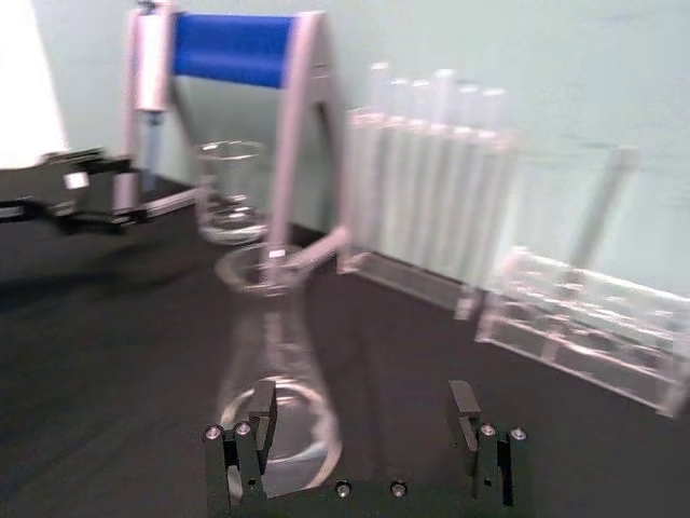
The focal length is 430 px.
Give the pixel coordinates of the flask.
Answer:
(274,368)

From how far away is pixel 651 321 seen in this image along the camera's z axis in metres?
0.389

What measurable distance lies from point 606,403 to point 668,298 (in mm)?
118

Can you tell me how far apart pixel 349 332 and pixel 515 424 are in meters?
0.163

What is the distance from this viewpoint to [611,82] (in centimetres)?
34.9

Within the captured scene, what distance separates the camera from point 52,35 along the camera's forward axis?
0.845 meters

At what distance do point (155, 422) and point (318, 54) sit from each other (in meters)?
0.351

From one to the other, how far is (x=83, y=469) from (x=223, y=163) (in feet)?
1.129

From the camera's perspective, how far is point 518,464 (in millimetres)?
128

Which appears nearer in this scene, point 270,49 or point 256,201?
point 270,49

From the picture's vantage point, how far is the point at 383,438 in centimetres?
30.8

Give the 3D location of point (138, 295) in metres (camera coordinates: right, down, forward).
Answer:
(-0.216, 0.038, 0.449)

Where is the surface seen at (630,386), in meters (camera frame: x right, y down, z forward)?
(0.244, 0.108, 0.356)

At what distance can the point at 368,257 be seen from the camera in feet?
1.758

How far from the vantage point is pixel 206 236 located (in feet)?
1.890

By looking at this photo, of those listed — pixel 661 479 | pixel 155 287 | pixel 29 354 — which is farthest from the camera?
pixel 155 287

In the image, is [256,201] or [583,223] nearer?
[583,223]

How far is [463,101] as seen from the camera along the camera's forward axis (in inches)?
16.59
